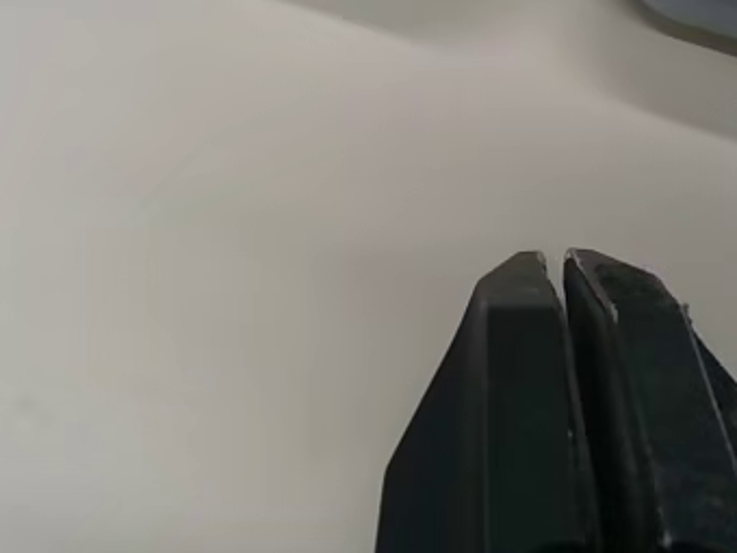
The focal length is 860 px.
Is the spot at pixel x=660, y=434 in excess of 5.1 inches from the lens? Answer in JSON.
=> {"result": false}
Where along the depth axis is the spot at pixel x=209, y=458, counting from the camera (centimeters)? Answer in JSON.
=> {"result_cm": 10.1}
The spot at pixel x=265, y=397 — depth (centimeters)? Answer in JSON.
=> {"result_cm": 10.3}
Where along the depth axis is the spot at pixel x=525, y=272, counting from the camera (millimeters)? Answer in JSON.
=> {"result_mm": 88}
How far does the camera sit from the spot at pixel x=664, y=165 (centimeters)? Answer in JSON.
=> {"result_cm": 10.6}
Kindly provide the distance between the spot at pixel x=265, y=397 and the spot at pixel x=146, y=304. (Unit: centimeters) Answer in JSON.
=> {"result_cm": 1.9}
